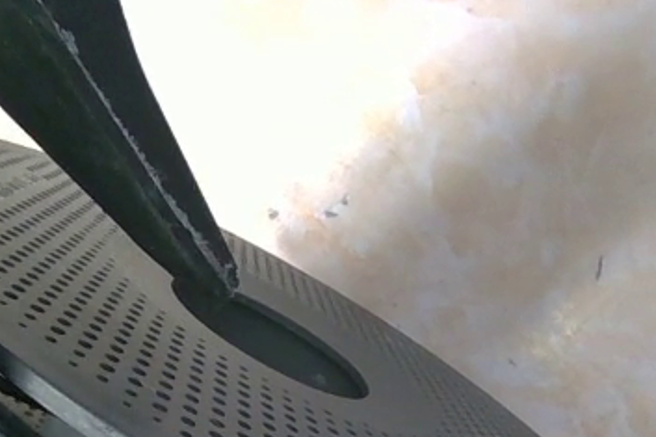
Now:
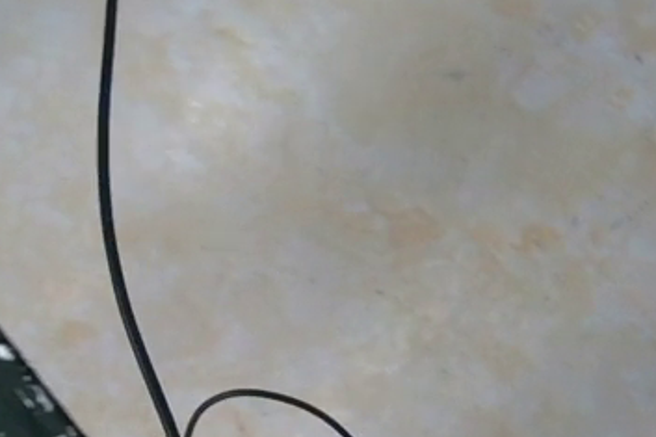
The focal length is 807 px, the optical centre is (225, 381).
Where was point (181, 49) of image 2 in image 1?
out of view
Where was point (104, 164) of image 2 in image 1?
out of view
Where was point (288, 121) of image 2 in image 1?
hidden
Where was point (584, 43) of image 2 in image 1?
hidden
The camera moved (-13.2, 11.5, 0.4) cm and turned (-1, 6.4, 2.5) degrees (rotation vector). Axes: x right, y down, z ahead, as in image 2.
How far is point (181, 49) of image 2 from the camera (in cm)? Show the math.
Match in image 1: out of view, so can't triangulate
Estimated depth ≈ 35.9 cm
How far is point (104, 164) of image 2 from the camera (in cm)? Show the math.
Match in image 1: out of view, so can't triangulate
Estimated depth ≈ 37.2 cm
